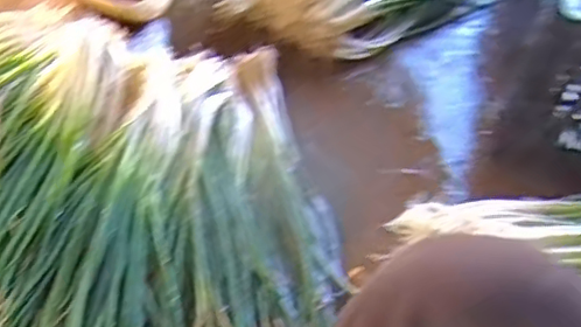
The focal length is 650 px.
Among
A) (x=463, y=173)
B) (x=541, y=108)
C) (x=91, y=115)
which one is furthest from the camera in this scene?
(x=463, y=173)

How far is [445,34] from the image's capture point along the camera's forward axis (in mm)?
1216

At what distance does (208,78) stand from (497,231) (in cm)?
40.7

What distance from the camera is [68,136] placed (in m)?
0.77

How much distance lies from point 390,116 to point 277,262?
1.006ft

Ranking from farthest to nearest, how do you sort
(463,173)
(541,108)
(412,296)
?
(463,173) → (541,108) → (412,296)

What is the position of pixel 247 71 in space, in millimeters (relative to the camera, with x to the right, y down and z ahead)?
(-68, -133, 988)

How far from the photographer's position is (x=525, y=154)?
987 mm

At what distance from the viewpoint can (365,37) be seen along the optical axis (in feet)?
3.58

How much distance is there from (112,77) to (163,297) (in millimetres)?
289

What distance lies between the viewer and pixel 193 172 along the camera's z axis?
2.762ft

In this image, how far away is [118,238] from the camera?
0.74 m

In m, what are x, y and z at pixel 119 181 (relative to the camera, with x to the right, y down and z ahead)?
(-0.203, 0.020, 0.754)

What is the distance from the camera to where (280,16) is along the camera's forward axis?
106.6 centimetres

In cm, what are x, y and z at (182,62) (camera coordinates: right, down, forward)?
(-15.9, -14.5, 95.2)

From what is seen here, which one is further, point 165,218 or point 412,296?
point 165,218

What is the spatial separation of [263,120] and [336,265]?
9.39 inches

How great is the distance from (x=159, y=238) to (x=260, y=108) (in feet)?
0.93

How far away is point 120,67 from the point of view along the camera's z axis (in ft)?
2.73

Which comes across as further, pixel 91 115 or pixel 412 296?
pixel 91 115

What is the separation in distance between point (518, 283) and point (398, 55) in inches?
32.52

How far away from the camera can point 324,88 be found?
106.9 centimetres
